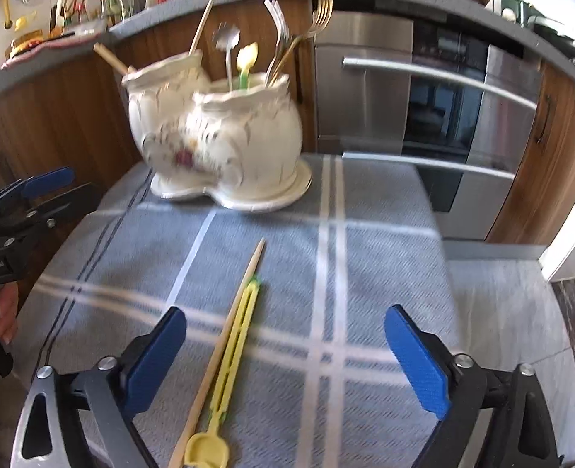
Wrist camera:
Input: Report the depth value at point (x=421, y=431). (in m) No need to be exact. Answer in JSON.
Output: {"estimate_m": 0.10}
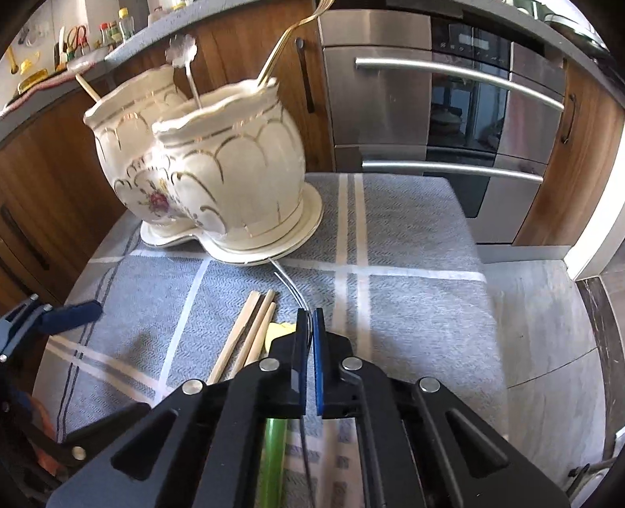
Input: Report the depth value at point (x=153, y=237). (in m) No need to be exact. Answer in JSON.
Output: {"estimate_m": 0.19}
